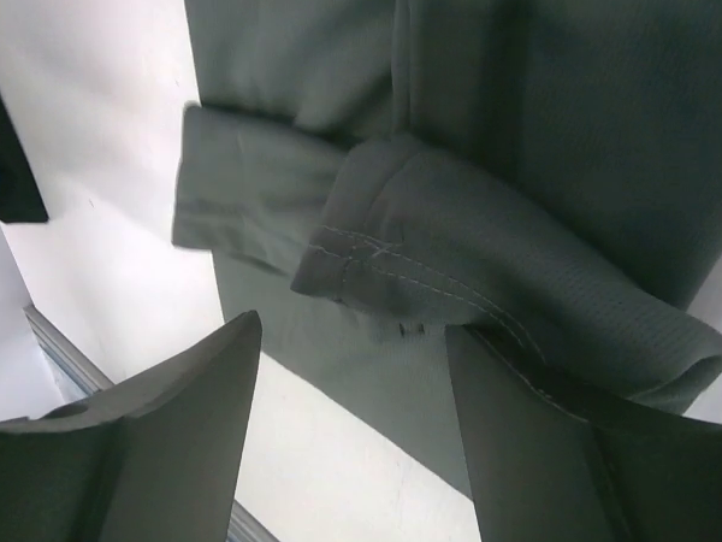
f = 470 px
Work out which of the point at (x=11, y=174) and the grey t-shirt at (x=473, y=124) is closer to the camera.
It looks like the grey t-shirt at (x=473, y=124) is nearer.
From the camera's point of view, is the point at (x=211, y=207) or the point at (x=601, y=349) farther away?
My answer is the point at (x=211, y=207).
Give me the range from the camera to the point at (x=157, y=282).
I'd estimate 338 millimetres.
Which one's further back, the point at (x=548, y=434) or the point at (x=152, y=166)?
The point at (x=152, y=166).
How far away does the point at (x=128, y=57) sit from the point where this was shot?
Estimated at 240 millimetres.
